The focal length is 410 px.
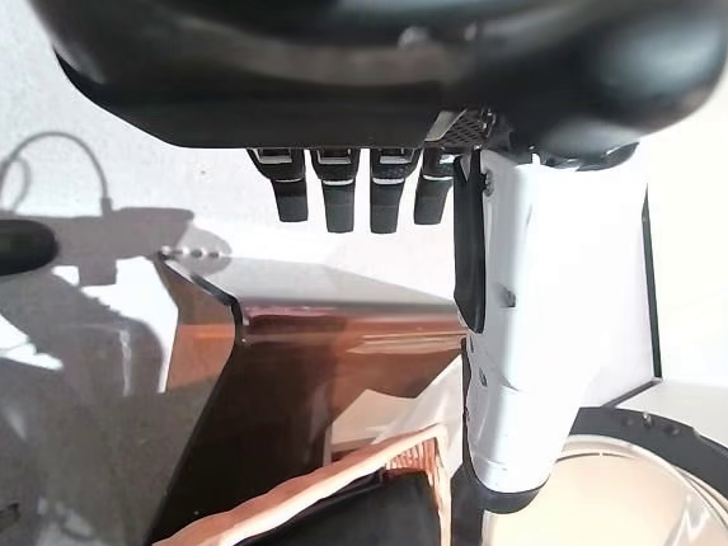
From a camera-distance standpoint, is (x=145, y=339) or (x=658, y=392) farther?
(x=658, y=392)

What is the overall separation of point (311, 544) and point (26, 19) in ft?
2.198

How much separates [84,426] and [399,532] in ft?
1.510

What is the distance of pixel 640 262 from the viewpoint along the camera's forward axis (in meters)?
1.391

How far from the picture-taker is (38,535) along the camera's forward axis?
20.59 inches

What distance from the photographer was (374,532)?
292 mm

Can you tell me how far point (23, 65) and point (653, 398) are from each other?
5.659 feet

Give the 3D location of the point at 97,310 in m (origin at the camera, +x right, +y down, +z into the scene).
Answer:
(-0.353, 0.049, 0.551)

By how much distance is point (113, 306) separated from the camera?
1.840 feet

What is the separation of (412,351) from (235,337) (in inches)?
7.23

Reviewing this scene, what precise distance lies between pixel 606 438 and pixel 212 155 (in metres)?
0.664

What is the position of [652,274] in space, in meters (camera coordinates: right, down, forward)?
(0.958, 0.006, 1.369)

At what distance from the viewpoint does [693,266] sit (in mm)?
1291

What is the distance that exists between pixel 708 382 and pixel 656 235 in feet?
1.768

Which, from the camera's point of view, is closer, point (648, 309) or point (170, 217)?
point (170, 217)

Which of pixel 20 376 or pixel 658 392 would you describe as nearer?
pixel 20 376

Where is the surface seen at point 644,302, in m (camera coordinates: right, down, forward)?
(0.962, 0.102, 1.415)

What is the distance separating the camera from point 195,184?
2.023ft

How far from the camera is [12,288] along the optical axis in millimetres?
503

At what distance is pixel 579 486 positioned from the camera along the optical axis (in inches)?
20.28

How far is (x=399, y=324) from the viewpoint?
1.249 feet
